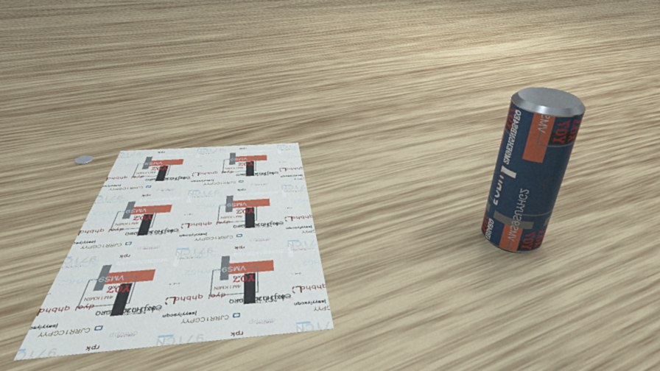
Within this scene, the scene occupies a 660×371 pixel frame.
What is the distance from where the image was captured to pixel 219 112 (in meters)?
0.66

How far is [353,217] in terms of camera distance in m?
0.45

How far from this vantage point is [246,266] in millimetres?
385

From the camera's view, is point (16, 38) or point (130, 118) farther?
point (16, 38)

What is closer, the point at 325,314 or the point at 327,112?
the point at 325,314

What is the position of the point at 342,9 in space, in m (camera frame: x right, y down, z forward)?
(0.033, -0.483, 1.288)

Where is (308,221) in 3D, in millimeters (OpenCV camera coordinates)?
(-20, 34, 439)

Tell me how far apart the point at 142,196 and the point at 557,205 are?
0.42 m

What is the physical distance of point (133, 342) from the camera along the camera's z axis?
0.32m

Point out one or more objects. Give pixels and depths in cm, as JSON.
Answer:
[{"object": "can", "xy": [530, 167], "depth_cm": 36.0}, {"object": "coin", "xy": [83, 160], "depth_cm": 52.9}]

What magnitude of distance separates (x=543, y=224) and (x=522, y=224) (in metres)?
0.02

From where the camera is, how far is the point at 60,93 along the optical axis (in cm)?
70.8

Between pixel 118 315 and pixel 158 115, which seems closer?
pixel 118 315

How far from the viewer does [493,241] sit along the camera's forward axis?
0.41m

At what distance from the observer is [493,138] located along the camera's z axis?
23.82 inches

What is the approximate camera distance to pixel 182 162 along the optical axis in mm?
533

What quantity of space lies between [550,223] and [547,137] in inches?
5.24

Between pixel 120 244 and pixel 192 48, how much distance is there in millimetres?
628
